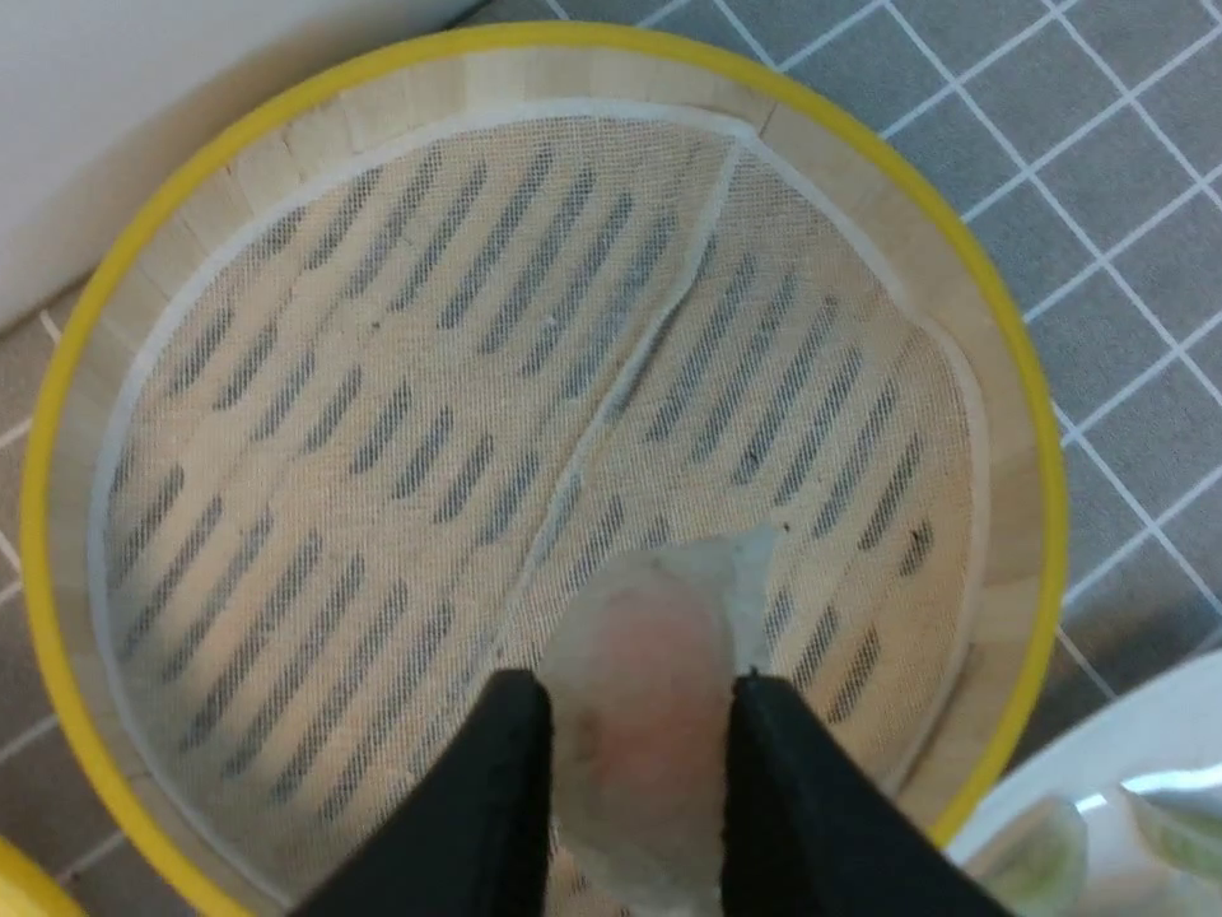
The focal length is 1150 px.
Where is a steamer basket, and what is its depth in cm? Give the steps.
Pixel: (544, 310)
Endpoints: (24, 508), (1046, 397)
Size in pixels = √((1046 - 24)² + (508 - 397)²) = 1028 px
Real size ≈ 26.9 cm
Distance from the camera = focal length × real size / size in pixels = 1150 × 26.9 / 1028 = 30.1 cm
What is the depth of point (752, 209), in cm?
33.7
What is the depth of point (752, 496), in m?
0.329
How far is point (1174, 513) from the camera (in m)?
0.372
